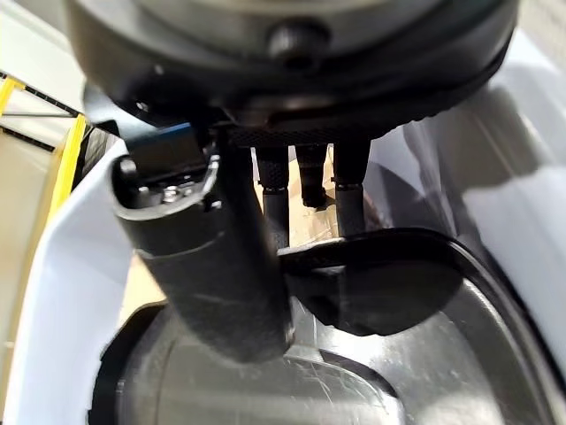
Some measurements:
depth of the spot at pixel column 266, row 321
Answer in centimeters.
7.7 centimeters or so.
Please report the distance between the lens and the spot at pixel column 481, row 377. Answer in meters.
0.091 meters or so.
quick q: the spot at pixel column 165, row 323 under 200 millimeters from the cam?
yes
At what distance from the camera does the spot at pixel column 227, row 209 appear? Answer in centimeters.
I'd say 5.5 centimeters.
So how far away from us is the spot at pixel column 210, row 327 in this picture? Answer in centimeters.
Approximately 7.2 centimeters.
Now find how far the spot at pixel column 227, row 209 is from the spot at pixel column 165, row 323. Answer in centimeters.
~14.4 centimeters
